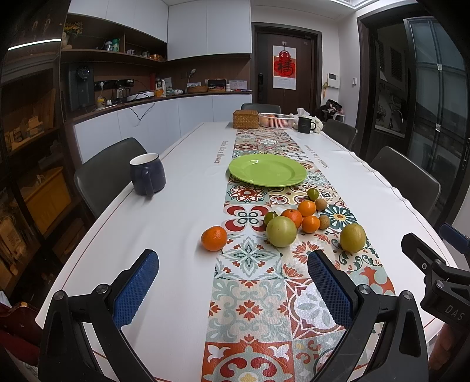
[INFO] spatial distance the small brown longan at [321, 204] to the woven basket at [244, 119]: 0.853 metres.
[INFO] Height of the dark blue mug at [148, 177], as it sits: 0.086 metres.
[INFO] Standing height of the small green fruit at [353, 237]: 0.047 metres.
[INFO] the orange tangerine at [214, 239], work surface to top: 0.036 metres.
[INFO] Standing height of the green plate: 0.018 metres.
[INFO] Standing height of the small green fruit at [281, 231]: 0.047 metres.
